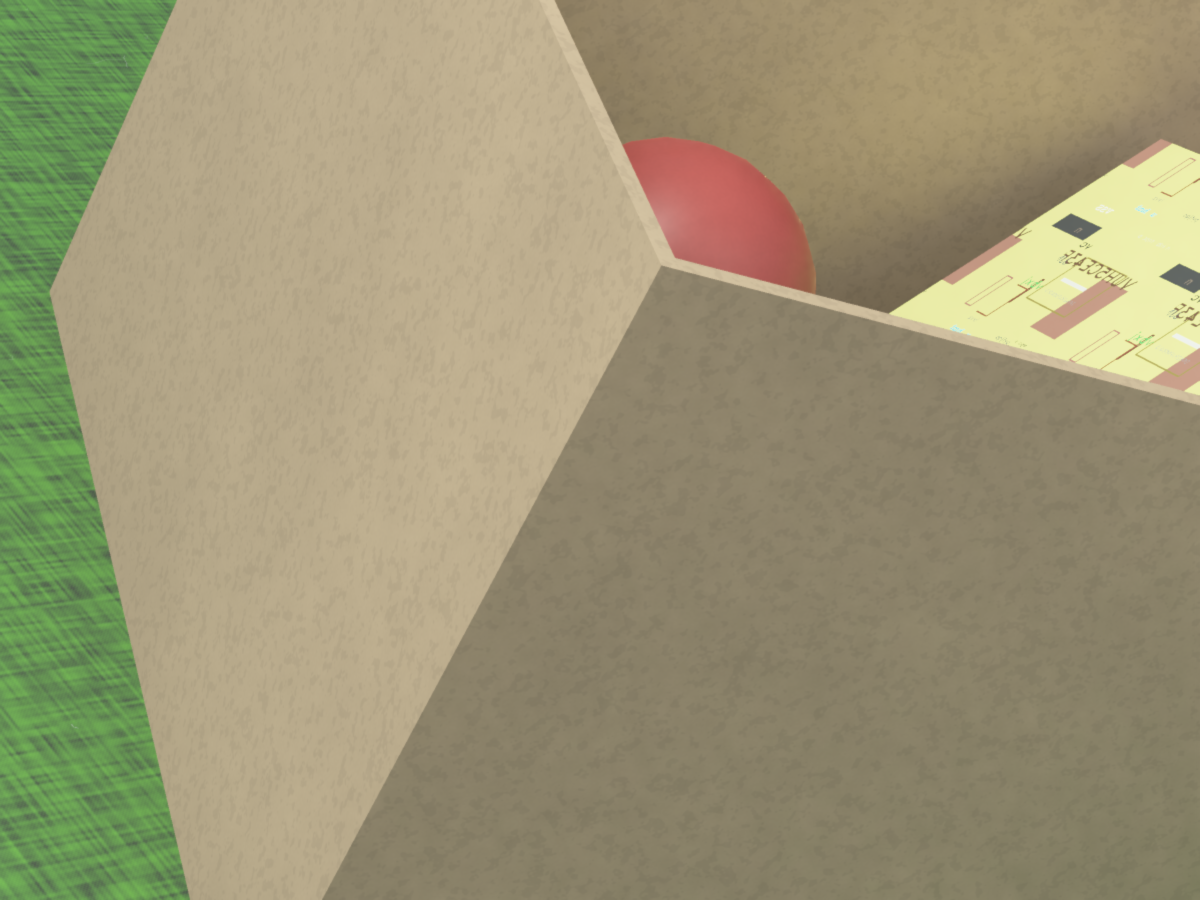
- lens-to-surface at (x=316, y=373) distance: 835 mm
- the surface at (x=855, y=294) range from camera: 1092 mm
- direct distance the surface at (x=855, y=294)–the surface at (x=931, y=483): 353 mm
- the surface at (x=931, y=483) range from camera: 743 mm
